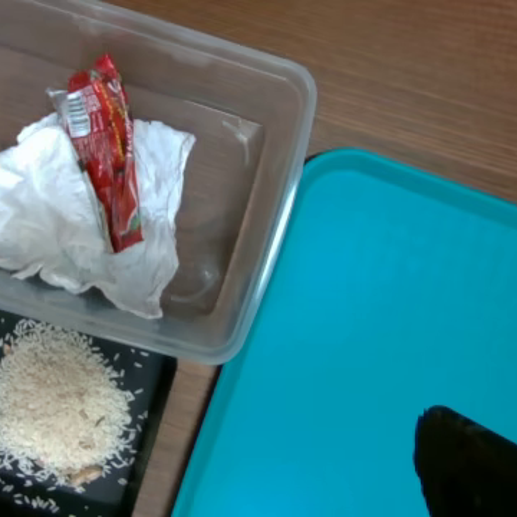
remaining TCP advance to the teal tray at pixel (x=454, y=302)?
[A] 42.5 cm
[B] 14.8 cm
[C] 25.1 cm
C
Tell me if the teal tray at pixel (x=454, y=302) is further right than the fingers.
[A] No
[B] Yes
B
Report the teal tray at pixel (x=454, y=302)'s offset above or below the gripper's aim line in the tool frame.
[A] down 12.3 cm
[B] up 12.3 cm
A
